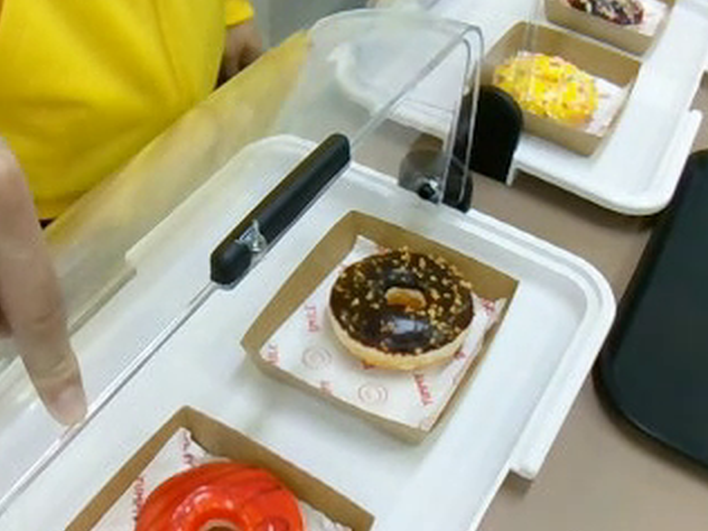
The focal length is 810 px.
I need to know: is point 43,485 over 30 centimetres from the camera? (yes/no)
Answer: yes
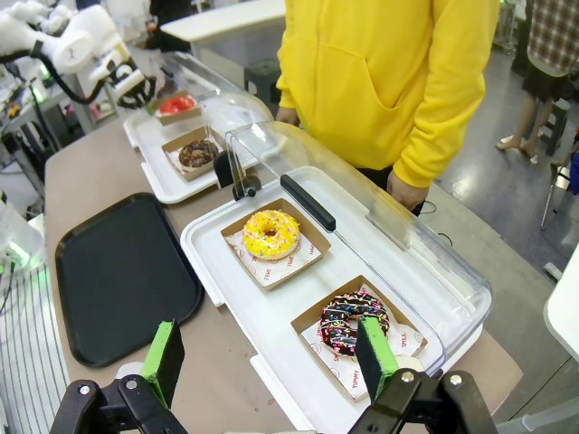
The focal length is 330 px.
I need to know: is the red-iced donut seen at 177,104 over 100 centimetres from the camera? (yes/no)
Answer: no
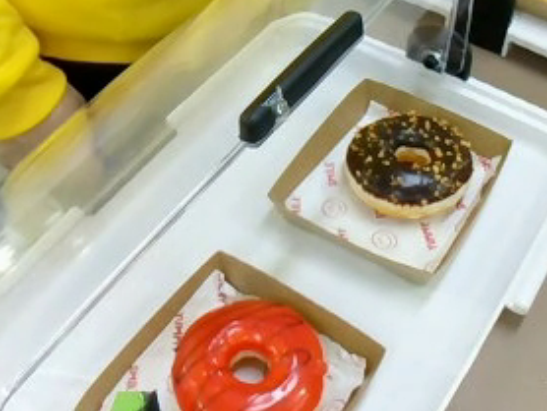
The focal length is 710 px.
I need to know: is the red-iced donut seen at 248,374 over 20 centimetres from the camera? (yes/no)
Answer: yes
